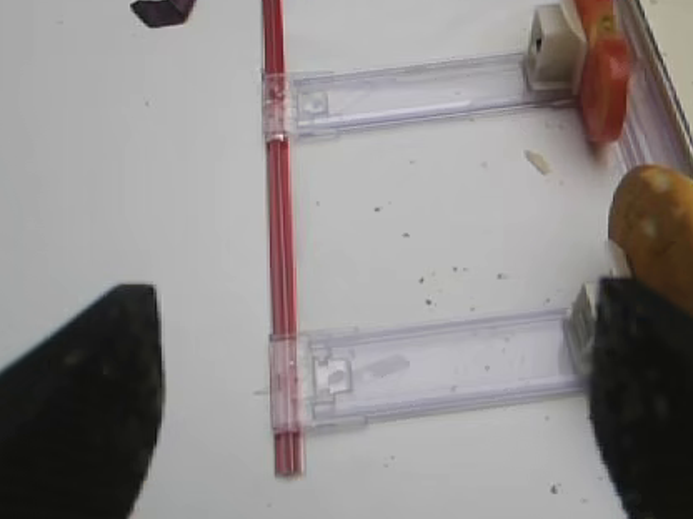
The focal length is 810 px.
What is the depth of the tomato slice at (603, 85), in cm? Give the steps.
True span ≈ 4.6 cm
Edge pixels: (599, 142), (607, 39)
Span in pixels = sqrt((607 - 599)^2 + (142 - 39)^2) = 103 px
Distance from the camera = focal length * true span / span in pixels = 810 * 4.6 / 103 = 36.2 cm
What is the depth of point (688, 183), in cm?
27.3
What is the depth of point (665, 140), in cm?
37.8
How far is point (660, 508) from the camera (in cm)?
9.7
